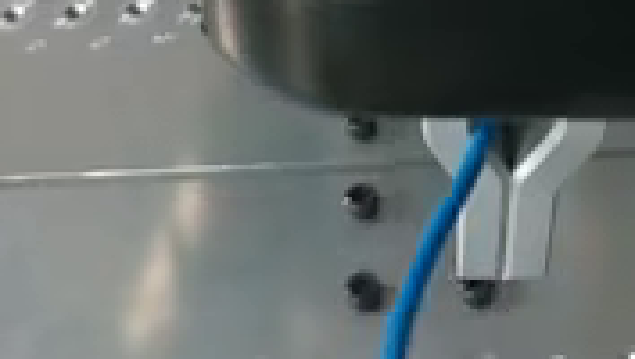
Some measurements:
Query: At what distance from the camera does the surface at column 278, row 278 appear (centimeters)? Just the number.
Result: 30.0
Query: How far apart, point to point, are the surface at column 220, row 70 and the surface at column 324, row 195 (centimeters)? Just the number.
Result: 6.1
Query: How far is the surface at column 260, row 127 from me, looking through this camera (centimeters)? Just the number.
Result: 33.3
